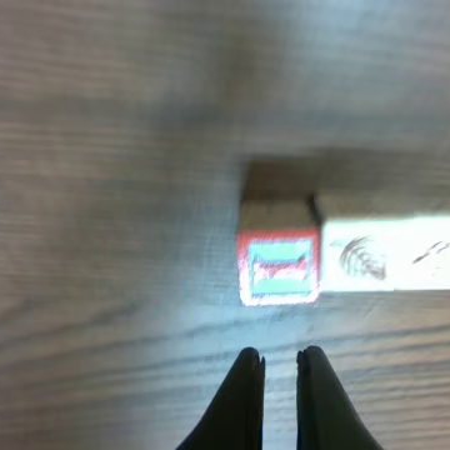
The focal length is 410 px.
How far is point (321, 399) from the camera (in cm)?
6.9
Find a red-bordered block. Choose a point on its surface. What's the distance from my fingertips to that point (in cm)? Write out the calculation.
Where the fingertips would meet: at (271, 369), depth: about 9.5 cm
Red-bordered block: at (278, 254), depth: about 14.5 cm
Ahead = object depth - fingertip depth = 14.5 - 9.5 = 5.0 cm
Right of the fingertips: about 0.2 cm
Down from the fingertips: about -2.4 cm
Total distance = sqrt(ahead^2 + right^2 + down^2) = sqrt(5.0^2 + 0.2^2 + (-2.4)^2) = 5.5 cm
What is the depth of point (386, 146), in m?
0.162
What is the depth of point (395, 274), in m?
0.150
